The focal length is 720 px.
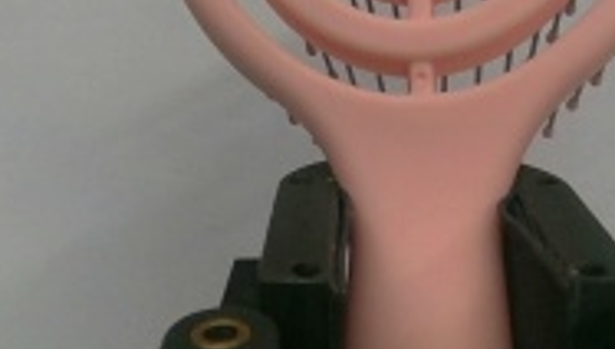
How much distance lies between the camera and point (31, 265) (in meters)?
0.178

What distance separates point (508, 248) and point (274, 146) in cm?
11.5

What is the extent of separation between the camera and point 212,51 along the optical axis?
207 mm

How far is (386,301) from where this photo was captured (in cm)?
8.0

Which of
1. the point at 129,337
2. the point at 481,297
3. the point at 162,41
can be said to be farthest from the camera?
the point at 162,41

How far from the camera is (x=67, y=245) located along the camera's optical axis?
180mm

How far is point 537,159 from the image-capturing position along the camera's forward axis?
18.2 cm

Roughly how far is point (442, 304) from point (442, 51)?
0.028 metres

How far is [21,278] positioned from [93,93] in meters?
0.055

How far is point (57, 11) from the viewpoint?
219 millimetres

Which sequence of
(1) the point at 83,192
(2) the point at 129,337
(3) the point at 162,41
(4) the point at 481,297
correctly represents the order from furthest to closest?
(3) the point at 162,41 > (1) the point at 83,192 > (2) the point at 129,337 > (4) the point at 481,297

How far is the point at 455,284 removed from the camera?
3.12 inches

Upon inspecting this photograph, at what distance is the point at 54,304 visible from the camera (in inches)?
6.77

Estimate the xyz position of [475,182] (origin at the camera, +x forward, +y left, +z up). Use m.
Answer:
(0.080, -0.019, -0.001)

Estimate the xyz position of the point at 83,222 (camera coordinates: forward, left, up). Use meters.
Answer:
(0.182, 0.056, -0.012)

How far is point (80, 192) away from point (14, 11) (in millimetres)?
70

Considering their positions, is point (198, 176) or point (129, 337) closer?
point (129, 337)

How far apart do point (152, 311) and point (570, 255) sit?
0.392 feet

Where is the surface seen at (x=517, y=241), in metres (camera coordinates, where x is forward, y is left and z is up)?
(0.078, -0.023, -0.007)

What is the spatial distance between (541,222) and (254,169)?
0.116 metres

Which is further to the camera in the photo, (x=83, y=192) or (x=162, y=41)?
(x=162, y=41)

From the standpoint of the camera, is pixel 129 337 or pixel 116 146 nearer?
pixel 129 337

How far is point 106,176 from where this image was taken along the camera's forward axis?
0.619 feet
